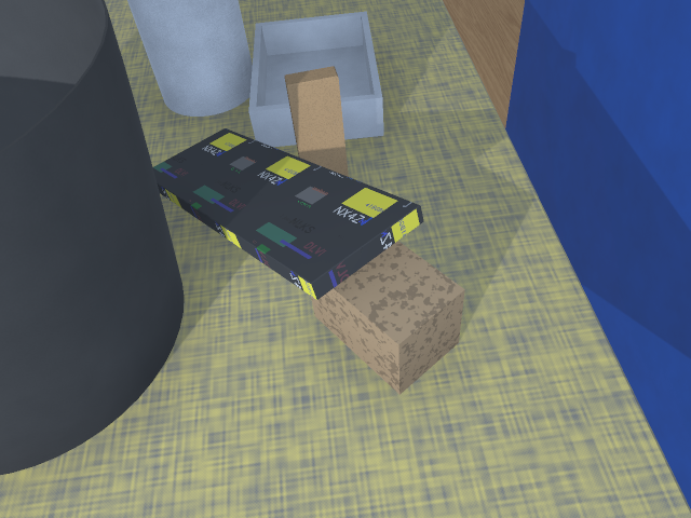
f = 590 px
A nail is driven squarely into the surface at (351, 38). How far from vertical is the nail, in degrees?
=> 90 deg.
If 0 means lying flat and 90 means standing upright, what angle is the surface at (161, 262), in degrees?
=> 83 deg.
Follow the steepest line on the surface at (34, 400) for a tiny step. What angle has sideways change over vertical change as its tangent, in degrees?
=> 7 deg.
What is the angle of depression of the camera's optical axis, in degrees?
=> 49 deg.
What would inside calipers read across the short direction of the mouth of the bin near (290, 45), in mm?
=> 92 millimetres.
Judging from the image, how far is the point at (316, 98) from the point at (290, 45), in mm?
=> 198 millimetres.
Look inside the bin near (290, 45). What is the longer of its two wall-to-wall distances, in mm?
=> 129 millimetres.
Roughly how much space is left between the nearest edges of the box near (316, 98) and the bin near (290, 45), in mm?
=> 36 millimetres.
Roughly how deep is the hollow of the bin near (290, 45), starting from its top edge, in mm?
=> 30 millimetres.
